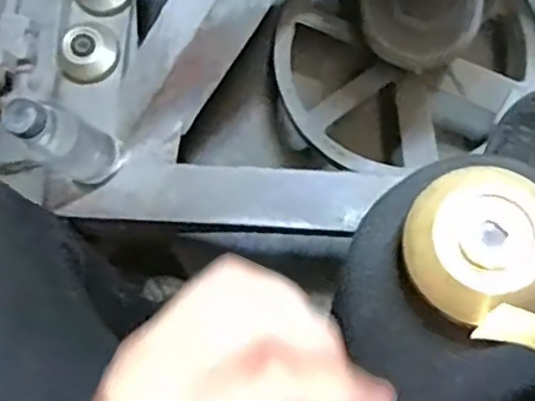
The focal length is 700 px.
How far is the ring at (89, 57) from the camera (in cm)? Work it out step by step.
Edges: (57, 53), (120, 53)
Real size ~ 6.4 cm
Size in pixels = 120 - 57 = 63 px
Distance = focal length * real size / size in pixels = 700 * 6.4 / 63 = 71.1 cm
